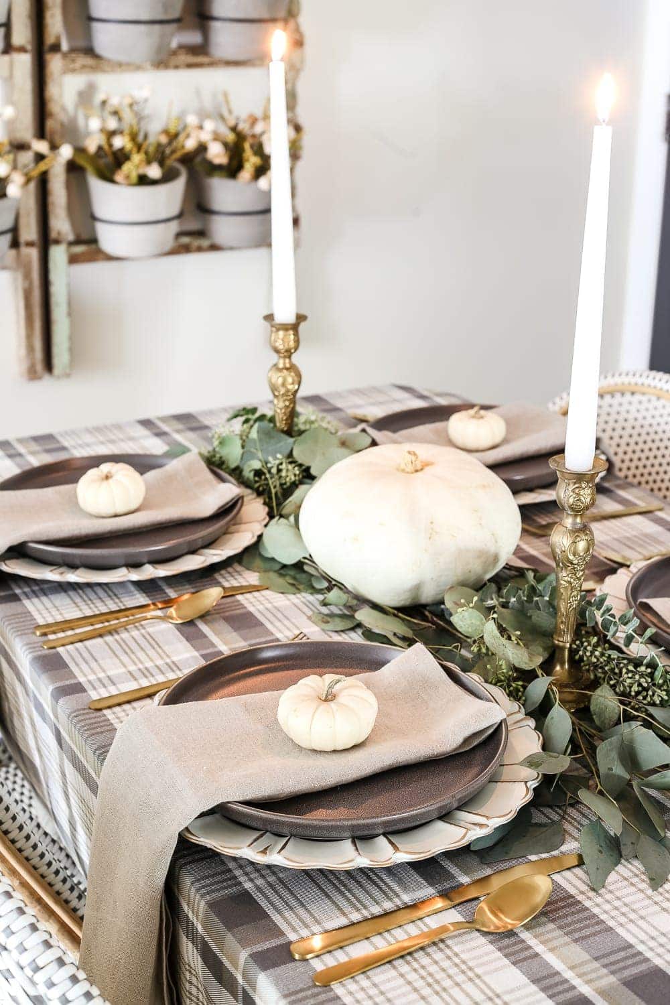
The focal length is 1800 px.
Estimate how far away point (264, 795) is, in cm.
131.8
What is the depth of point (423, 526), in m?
1.646
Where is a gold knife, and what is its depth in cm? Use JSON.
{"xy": [427, 906], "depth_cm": 127.9}
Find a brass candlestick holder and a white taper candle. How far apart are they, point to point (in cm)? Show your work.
Brass candlestick holder: pixel (571, 570), depth ≈ 149.2 cm
White taper candle: pixel (589, 297), depth ≈ 141.2 cm
Difference across the image ≈ 21.8 cm
Depth difference = 149.2 - 141.2 = 8.0 cm
Total distance = sqrt(difference across the image^2 + depth difference^2) = sqrt(21.8^2 + 8.0^2) = 23.2 cm
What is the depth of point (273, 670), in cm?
153.8
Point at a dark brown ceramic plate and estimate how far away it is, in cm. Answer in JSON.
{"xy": [362, 795], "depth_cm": 135.7}
